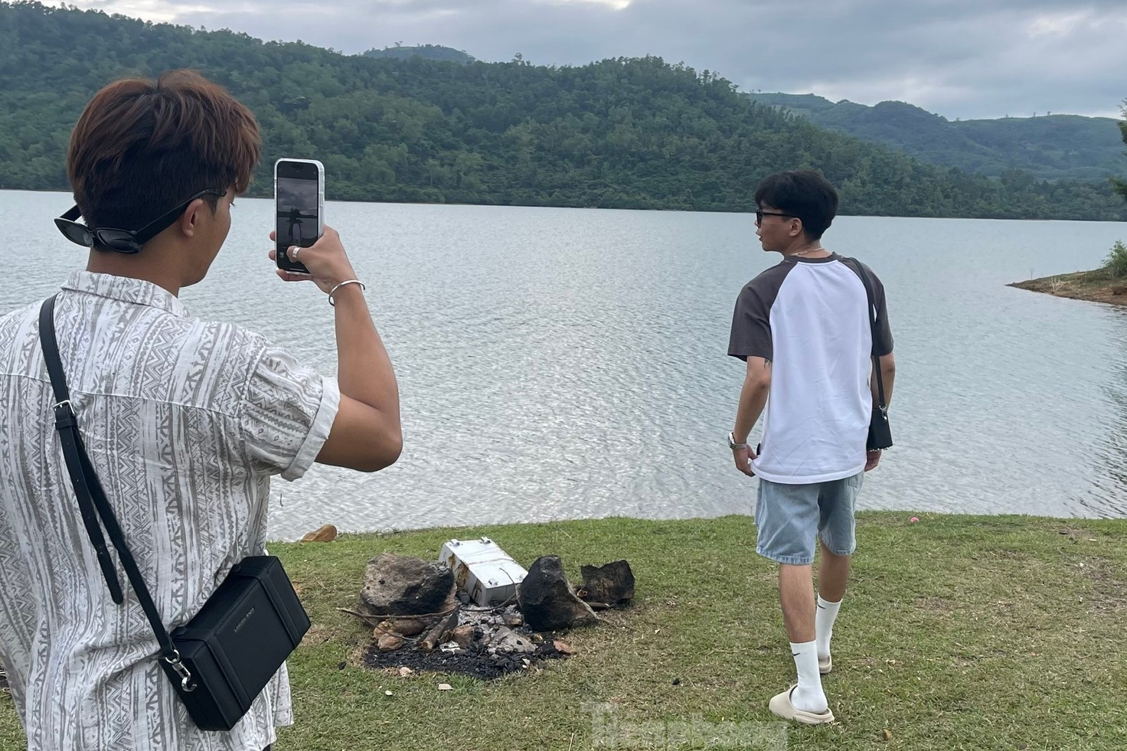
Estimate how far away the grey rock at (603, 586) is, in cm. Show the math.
Endpoints: (577, 588), (634, 588)
Actual span ≈ 33.1 cm
Span in the image = 634 − 577 = 57 px
Focal length ≈ 940 px
Distance = focal length × actual span ÷ span in the image = 940 × 33.1 ÷ 57 = 545.9 cm
